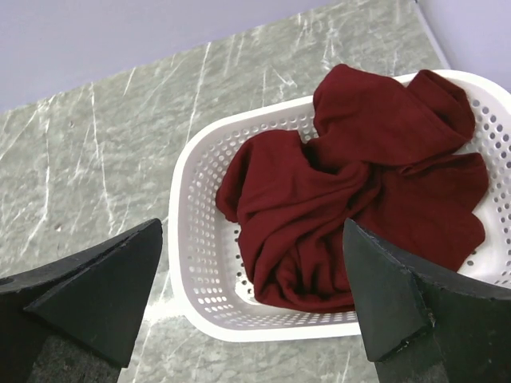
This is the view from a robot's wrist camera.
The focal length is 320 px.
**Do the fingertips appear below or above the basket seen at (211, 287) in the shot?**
The fingertips appear above the basket seen at (211, 287) in the shot.

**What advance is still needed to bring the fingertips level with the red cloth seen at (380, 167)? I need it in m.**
Close to 0.161m.

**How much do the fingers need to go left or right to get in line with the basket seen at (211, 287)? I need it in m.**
Just about 0.050m to the left.

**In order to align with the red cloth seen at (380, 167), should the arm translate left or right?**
Should be right.

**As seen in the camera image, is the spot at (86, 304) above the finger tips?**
No.

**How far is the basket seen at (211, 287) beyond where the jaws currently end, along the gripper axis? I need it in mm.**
Estimated 57mm.

